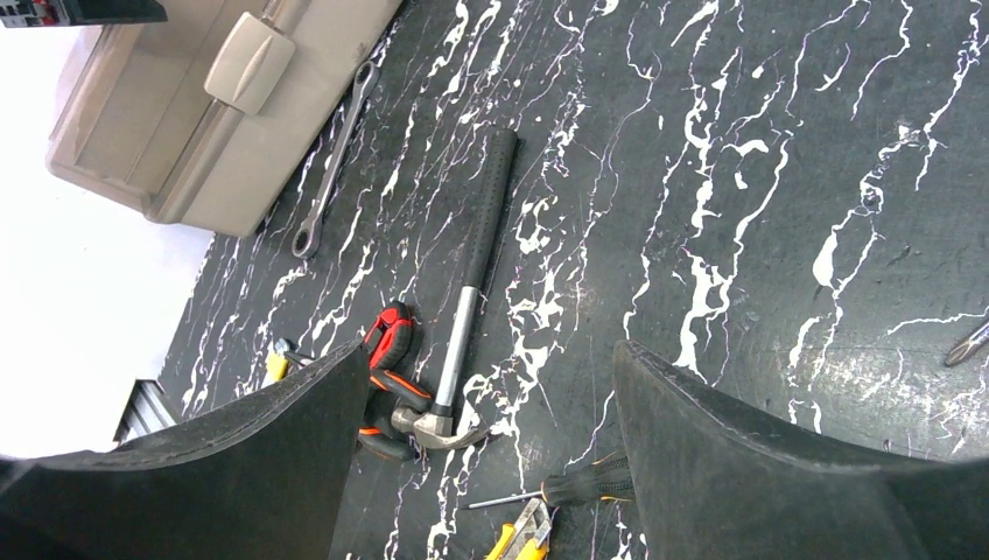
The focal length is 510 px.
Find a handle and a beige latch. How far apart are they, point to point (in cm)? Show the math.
Handle: pixel (503, 139), depth: about 39.0 cm
Beige latch: pixel (255, 51), depth: about 49.6 cm
Offset across the image: about 27.0 cm
Depth offset = 49.6 - 39.0 = 10.6 cm
Straight-line distance = sqrt(offset across the image^2 + depth offset^2) = sqrt(27.0^2 + 10.6^2) = 29.0 cm
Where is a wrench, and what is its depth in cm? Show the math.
Position in the image: (365, 78)
Opposite edges: (300, 257), (373, 64)
Apparent size = sqrt((373 - 300)^2 + (257 - 64)^2) = 206 px
True size: about 22.7 cm
Distance = focal length * true size / apparent size = 510 * 22.7 / 206 = 56.2 cm
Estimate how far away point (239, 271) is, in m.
0.649
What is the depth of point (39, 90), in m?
0.601
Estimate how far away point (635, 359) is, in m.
0.127
